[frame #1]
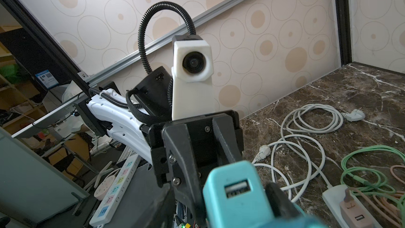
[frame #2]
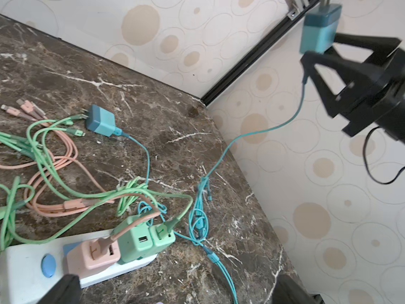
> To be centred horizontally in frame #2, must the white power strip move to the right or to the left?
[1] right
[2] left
1
